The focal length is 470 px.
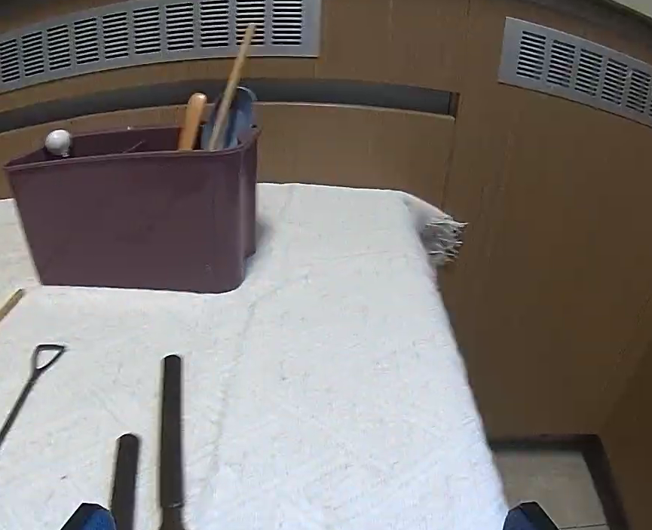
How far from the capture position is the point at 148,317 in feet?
0.979

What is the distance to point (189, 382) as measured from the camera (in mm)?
245

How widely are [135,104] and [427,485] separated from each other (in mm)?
498

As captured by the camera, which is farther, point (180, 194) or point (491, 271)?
point (491, 271)

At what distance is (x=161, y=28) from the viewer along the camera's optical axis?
0.442m

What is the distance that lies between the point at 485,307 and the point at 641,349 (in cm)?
31.4

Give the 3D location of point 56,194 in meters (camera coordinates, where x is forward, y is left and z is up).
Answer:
(0.290, 0.188, 0.060)

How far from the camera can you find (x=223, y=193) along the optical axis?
0.291 meters

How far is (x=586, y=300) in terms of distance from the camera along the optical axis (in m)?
0.598

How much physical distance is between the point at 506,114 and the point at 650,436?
1.862 ft

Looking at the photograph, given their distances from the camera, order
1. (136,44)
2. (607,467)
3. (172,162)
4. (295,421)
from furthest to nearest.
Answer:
(607,467) → (136,44) → (172,162) → (295,421)

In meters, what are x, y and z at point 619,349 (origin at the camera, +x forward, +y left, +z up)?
(0.640, -0.479, -0.110)

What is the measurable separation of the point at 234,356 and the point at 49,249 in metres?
0.181

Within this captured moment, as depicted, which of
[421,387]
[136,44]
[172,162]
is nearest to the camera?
[421,387]

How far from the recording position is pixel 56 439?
0.202m

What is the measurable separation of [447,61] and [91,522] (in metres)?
0.507

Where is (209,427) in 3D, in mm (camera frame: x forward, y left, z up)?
(218, 59, -81)

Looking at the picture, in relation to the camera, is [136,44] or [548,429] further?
[548,429]

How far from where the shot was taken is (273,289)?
1.089 ft

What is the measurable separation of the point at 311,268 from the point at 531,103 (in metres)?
0.333

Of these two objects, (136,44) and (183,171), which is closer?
(183,171)

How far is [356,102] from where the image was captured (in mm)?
496

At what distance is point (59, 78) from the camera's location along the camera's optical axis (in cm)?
46.1
